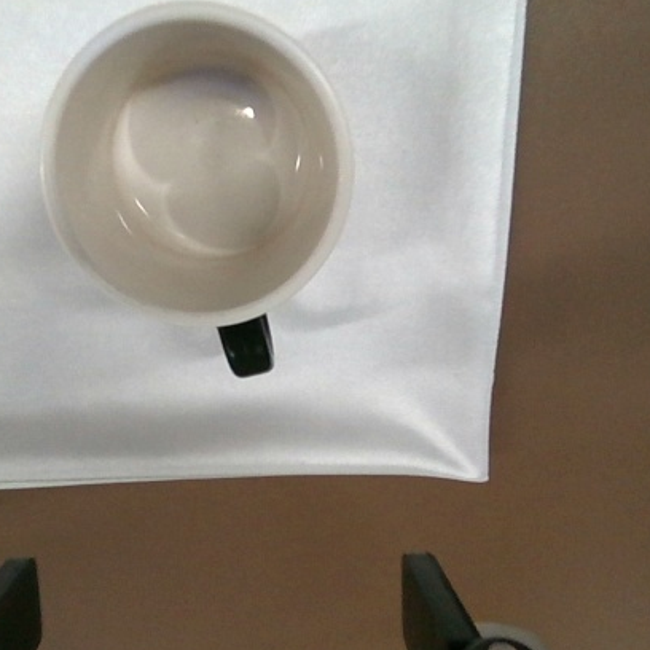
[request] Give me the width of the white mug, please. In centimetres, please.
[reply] 9.8
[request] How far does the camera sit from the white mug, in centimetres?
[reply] 26.2
